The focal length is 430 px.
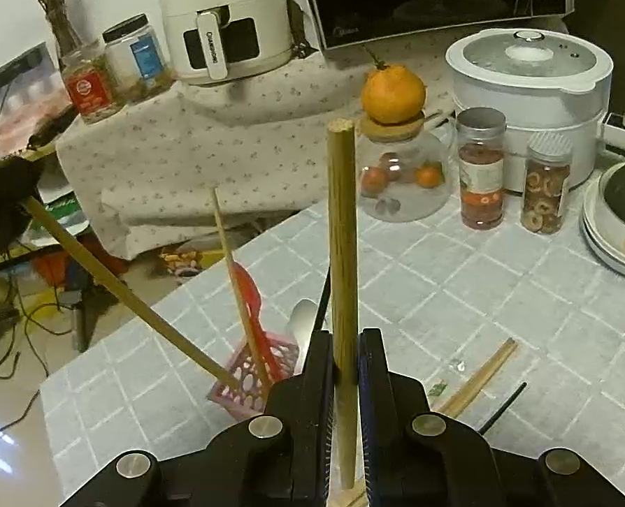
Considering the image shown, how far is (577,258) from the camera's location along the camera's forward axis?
0.444 m

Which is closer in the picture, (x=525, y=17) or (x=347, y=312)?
(x=347, y=312)

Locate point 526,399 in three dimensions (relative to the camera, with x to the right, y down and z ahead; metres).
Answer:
(0.197, 0.140, 0.351)

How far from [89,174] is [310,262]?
53.9 cm

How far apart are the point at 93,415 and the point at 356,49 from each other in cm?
68.1

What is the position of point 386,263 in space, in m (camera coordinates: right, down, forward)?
(0.091, 0.013, 0.521)

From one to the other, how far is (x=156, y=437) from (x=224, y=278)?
230 mm

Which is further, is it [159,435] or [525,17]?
[525,17]

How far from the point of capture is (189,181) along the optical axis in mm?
806

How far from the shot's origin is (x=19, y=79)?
2.876 ft

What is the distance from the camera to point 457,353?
40.8cm

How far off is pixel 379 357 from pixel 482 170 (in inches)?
16.21

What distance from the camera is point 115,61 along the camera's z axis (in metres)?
0.693

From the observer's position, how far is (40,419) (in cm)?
79.6

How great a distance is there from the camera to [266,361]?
35.4cm

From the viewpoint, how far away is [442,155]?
555mm

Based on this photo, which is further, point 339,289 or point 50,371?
point 50,371

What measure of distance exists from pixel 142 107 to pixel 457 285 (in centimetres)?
62.6

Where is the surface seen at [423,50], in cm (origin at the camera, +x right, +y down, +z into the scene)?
(18.9, -35.3, 67.2)

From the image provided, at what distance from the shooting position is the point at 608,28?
2.160 feet

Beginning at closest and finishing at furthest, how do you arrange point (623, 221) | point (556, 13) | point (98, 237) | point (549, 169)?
1. point (623, 221)
2. point (549, 169)
3. point (556, 13)
4. point (98, 237)

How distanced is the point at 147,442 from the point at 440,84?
28.41 inches

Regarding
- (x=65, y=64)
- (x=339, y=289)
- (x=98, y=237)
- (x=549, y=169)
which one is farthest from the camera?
(x=98, y=237)
